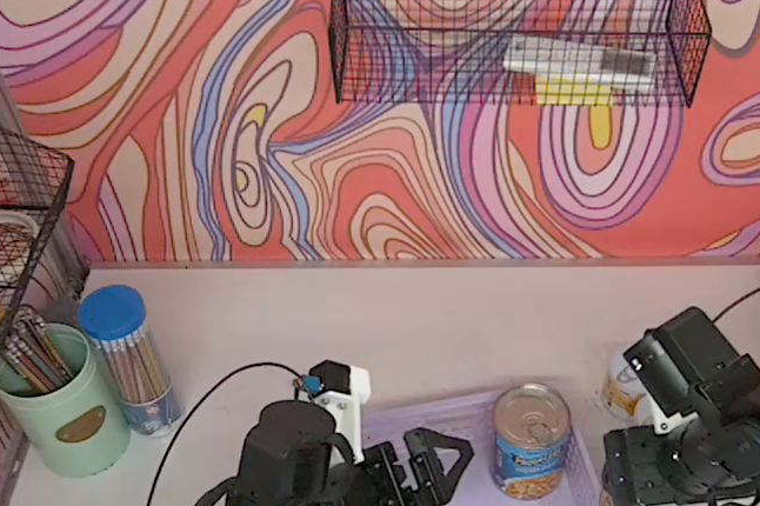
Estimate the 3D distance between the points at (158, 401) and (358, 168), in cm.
39.7
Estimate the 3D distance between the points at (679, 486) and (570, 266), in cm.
62.1
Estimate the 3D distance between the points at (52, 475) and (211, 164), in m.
0.44
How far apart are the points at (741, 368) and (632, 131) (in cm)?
59.0
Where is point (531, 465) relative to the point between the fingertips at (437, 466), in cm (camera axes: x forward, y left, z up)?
12.0, -10.0, -1.6
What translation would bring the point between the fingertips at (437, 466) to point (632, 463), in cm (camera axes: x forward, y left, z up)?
-10.8, -15.9, 1.8
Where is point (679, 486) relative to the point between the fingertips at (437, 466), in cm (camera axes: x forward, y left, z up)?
-12.9, -19.2, 0.2
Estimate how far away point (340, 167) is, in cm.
114.3
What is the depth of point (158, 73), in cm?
103.2
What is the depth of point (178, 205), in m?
1.18
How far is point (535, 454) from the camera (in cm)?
91.6
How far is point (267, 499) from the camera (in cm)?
61.4
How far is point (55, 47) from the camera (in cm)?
99.7
